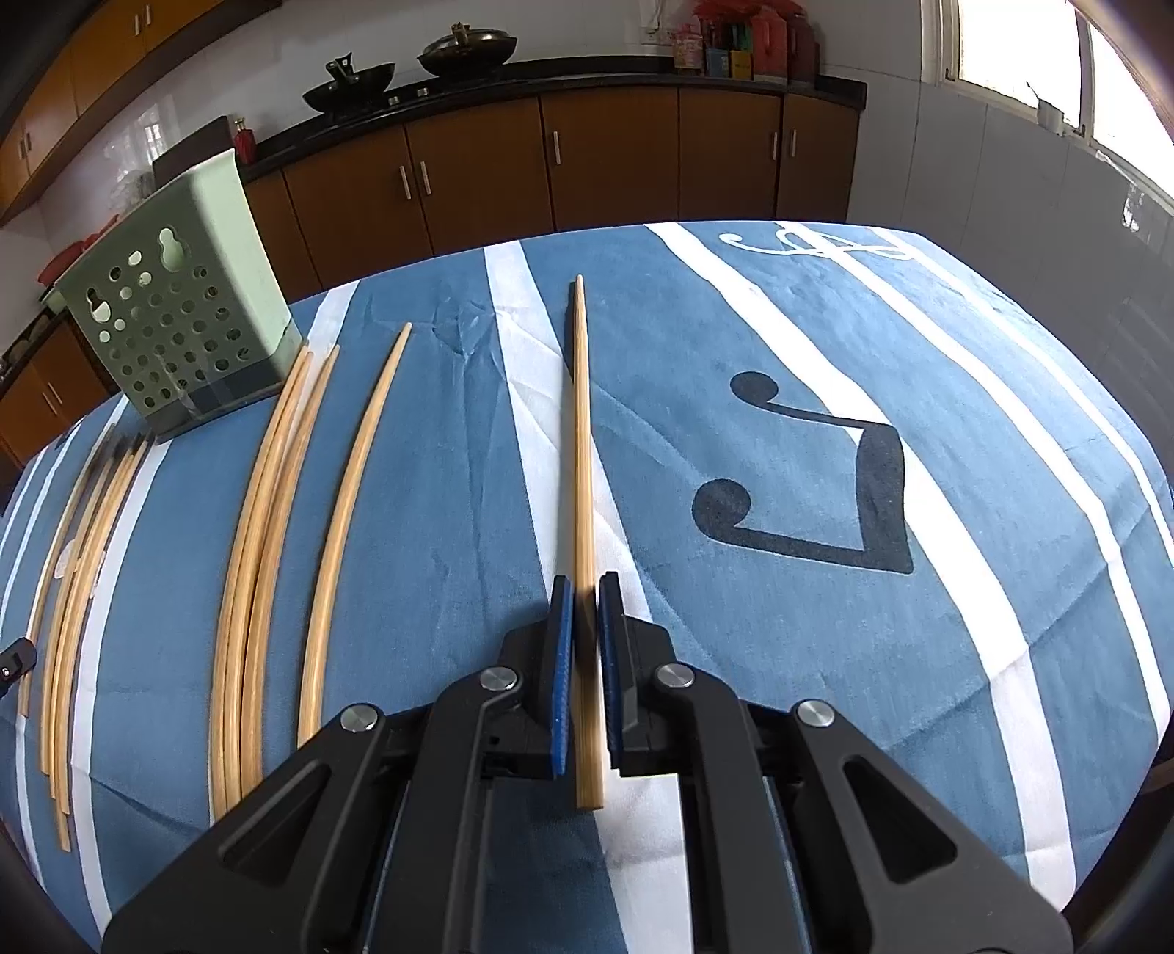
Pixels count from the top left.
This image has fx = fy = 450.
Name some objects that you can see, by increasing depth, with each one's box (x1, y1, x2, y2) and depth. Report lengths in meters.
1. brown wooden cabinet: [245, 170, 322, 303]; 0.909 m
2. brown wooden cabinet: [285, 127, 431, 288]; 1.043 m
3. brown wooden cabinet: [407, 98, 553, 255]; 1.072 m
4. brown wooden cabinet: [541, 87, 679, 230]; 1.103 m
5. brown wooden cabinet: [776, 95, 858, 222]; 1.106 m
6. brown wooden cabinet: [679, 87, 780, 221]; 1.113 m

